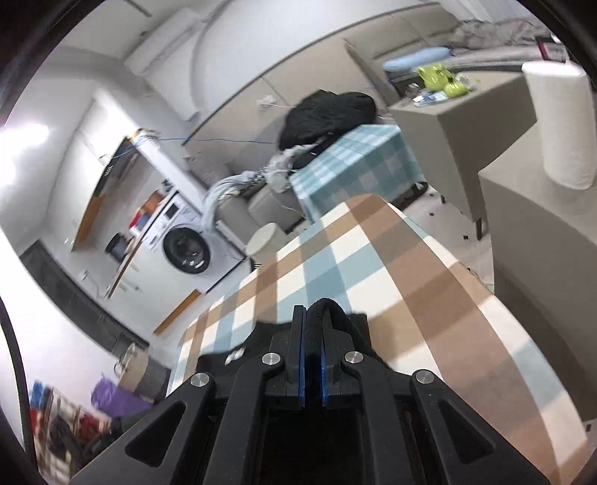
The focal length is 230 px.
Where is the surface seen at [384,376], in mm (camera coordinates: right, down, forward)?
(26, 40, 66)

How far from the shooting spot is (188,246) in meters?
2.254

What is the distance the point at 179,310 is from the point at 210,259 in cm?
105.5

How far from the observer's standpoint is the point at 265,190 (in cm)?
181.1

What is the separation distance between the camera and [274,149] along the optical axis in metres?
2.227

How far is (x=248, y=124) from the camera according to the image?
2.206 m

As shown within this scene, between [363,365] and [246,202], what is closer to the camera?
[363,365]

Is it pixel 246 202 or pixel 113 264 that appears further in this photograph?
pixel 113 264

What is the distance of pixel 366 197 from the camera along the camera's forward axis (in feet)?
1.537

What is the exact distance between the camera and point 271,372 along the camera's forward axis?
0.236 feet

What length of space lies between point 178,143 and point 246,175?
1.092 m

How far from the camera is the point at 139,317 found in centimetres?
271.9

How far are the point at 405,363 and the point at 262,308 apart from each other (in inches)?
11.92

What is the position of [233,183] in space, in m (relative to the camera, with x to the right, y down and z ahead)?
(-0.639, -0.645, 1.847)

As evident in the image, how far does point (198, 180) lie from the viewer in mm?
2041

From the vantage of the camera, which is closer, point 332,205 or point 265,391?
point 265,391

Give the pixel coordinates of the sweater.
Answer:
(325,306)

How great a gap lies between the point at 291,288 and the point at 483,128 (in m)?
0.624
